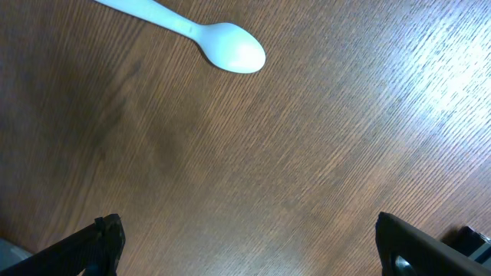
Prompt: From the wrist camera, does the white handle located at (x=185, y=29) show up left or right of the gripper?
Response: left

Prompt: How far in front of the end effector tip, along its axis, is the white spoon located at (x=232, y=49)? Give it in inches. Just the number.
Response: 5.1

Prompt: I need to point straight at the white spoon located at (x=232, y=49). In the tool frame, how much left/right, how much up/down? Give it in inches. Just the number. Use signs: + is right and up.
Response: (-0.3, 2.1)

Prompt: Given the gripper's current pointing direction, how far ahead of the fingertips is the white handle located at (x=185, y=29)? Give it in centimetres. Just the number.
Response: 14.1

